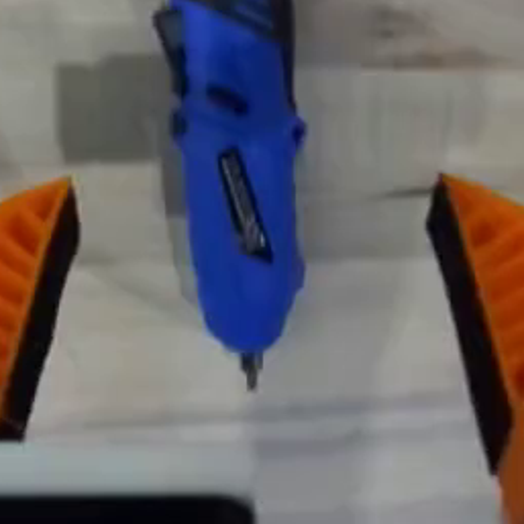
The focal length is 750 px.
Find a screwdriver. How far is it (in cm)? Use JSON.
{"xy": [231, 121], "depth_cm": 28.6}
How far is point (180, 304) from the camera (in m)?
0.350
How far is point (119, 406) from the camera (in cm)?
36.1
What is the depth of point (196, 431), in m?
0.372
